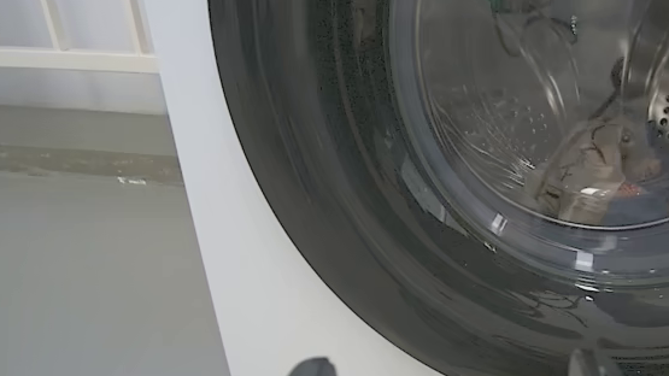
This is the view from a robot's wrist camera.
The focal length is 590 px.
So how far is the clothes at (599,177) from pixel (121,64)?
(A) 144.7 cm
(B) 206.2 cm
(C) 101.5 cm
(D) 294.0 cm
(C) 101.5 cm
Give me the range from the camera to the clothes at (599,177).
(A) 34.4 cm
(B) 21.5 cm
(A) 34.4 cm
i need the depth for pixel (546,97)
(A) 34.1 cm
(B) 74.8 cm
(A) 34.1 cm
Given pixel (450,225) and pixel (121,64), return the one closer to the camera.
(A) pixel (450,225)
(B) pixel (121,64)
(A) pixel (450,225)
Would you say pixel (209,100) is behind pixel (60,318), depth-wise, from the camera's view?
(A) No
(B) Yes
(A) No
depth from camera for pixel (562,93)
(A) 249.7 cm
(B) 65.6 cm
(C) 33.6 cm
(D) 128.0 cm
(C) 33.6 cm
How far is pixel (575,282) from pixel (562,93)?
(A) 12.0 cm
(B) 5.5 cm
(A) 12.0 cm
